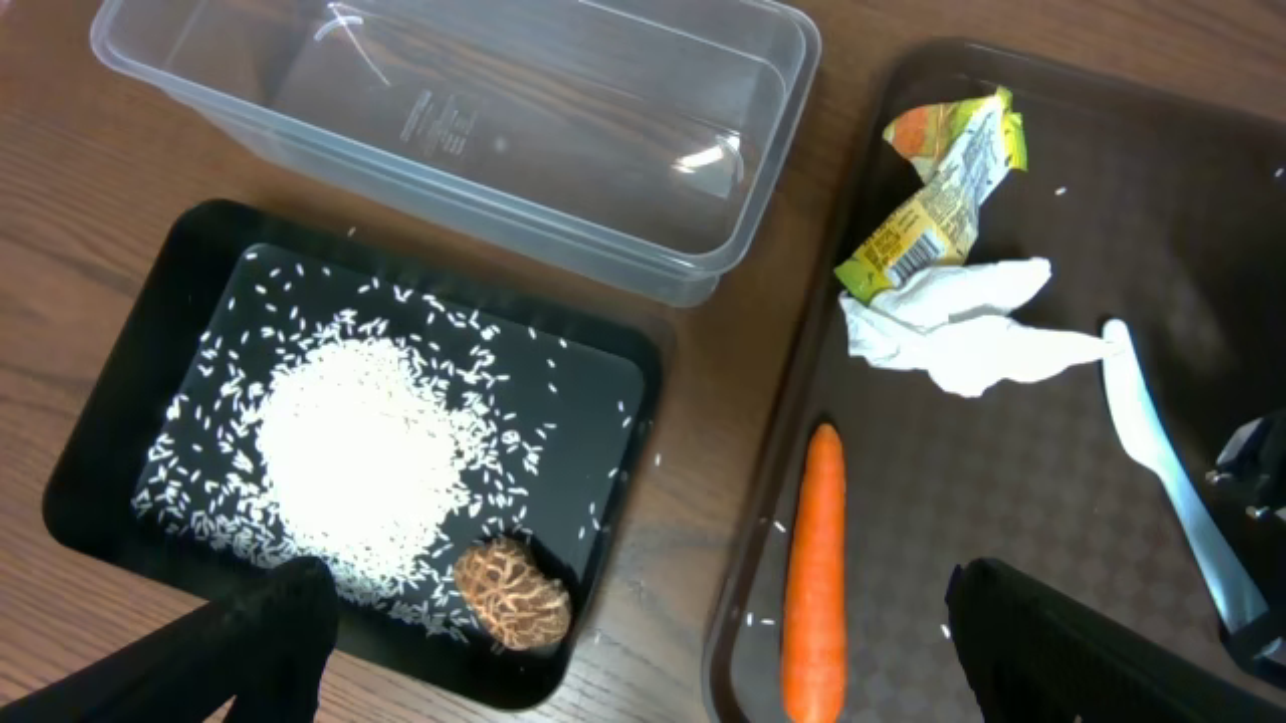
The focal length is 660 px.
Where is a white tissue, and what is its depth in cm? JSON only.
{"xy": [935, 324], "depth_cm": 32.7}
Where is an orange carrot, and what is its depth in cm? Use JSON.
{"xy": [814, 653], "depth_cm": 30.2}
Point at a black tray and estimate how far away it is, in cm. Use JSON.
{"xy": [511, 681], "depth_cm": 32.0}
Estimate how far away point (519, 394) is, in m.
0.356
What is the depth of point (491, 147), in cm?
38.7
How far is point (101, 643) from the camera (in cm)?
34.0
